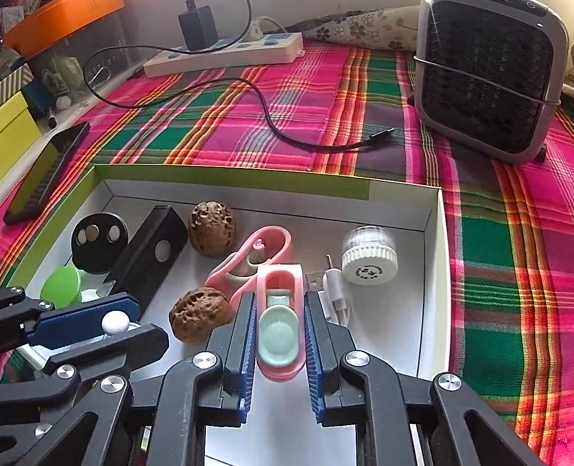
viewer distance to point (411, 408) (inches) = 2.6
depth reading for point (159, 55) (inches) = 16.5
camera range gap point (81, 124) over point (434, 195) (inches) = 6.8
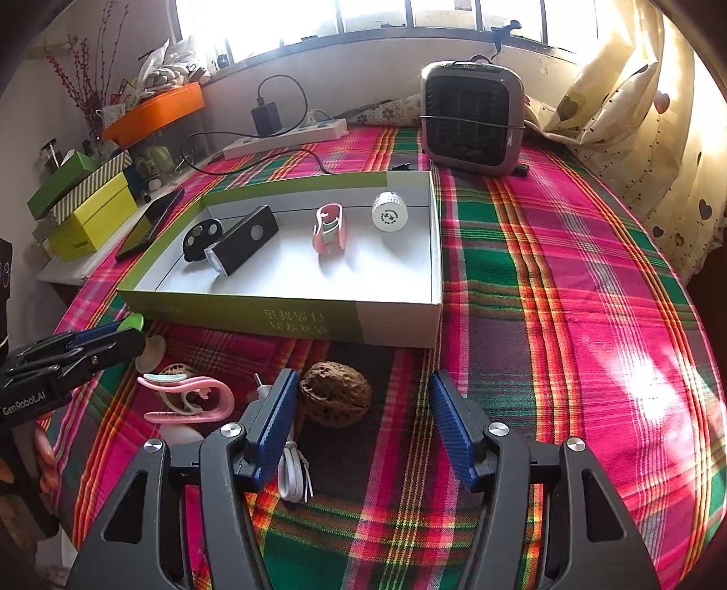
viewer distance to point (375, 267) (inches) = 7.3
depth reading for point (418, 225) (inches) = 8.4
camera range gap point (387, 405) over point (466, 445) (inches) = 2.3
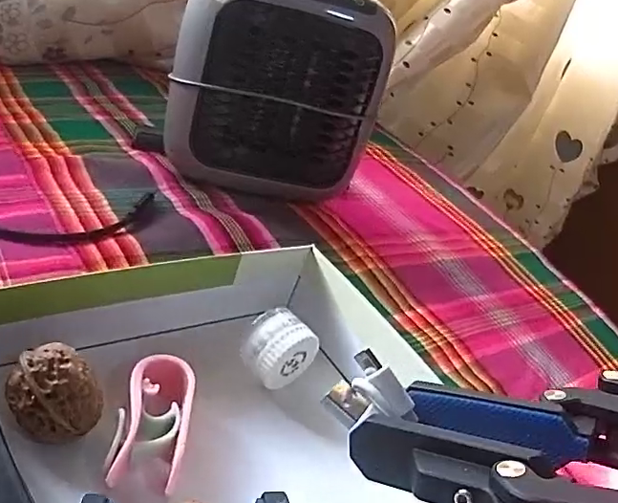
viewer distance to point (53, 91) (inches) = 15.9
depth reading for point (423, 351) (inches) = 11.1
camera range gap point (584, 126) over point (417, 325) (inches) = 21.7
